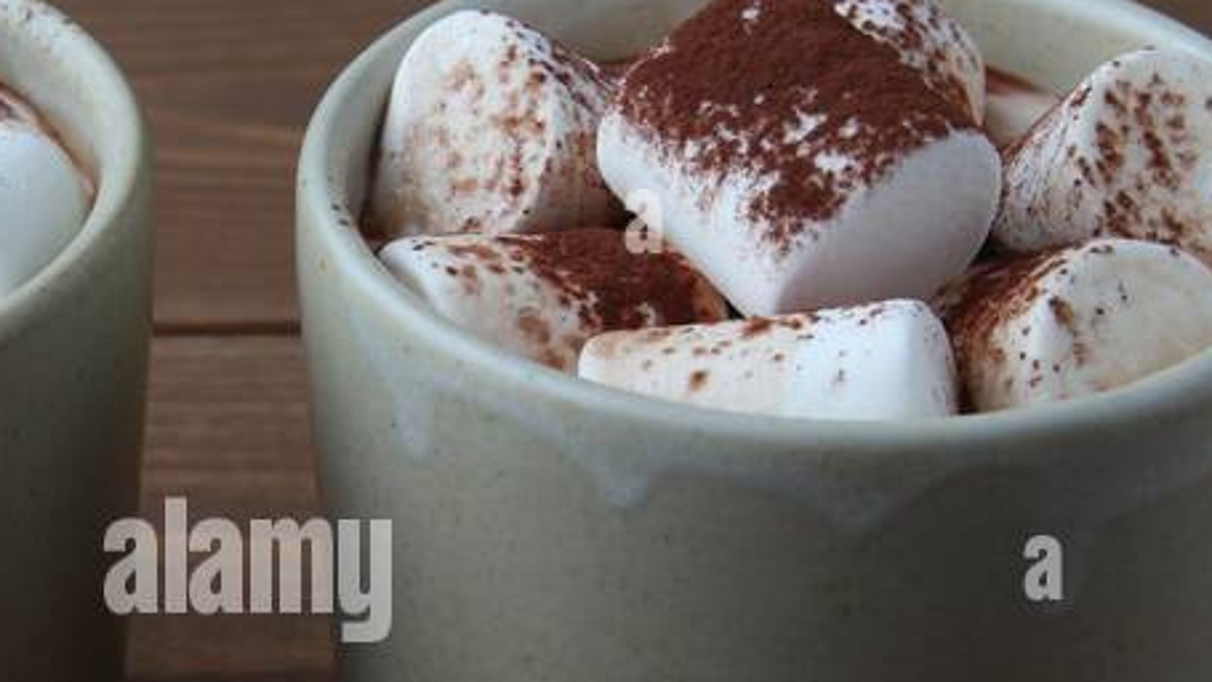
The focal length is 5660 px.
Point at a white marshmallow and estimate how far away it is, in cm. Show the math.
Location: (797, 158)
Edge pixels: (624, 81), (978, 238)
Apparent size = sqrt((978 - 624)^2 + (238 - 81)^2) = 387 px
Real size: about 3.4 cm
Distance = focal length * real size / apparent size = 5660 * 3.4 / 387 = 49.7 cm
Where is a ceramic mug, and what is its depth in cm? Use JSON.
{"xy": [880, 595], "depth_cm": 47.1}
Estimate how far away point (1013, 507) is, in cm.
46.6
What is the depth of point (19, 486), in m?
0.49
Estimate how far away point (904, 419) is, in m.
0.47
